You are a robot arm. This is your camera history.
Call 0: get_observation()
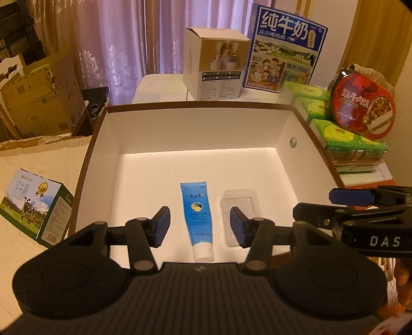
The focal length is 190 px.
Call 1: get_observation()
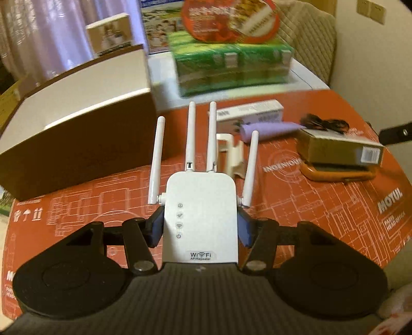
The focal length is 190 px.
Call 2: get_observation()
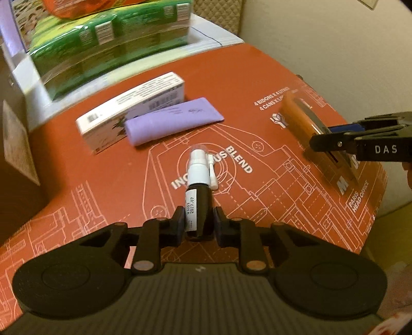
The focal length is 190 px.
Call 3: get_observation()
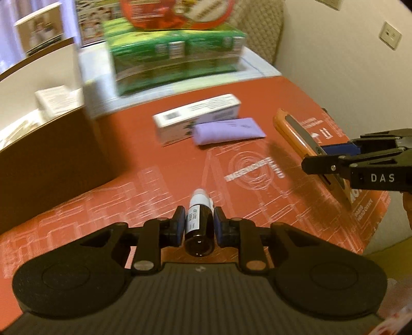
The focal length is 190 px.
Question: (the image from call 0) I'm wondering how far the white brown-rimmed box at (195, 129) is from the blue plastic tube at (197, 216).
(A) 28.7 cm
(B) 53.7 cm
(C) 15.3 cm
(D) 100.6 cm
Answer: (C)

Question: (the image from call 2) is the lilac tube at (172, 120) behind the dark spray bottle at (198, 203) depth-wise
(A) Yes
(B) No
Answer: (A)

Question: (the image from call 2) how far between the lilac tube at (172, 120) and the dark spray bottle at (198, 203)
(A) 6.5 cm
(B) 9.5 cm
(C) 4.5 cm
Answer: (B)

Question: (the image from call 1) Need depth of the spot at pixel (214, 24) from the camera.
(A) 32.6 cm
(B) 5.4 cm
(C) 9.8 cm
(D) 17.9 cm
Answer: (A)

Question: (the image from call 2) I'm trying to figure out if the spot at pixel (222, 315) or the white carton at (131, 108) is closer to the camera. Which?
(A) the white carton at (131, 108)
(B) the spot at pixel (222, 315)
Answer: (B)

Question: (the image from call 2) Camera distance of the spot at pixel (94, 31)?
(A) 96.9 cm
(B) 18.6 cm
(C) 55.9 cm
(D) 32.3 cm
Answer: (B)

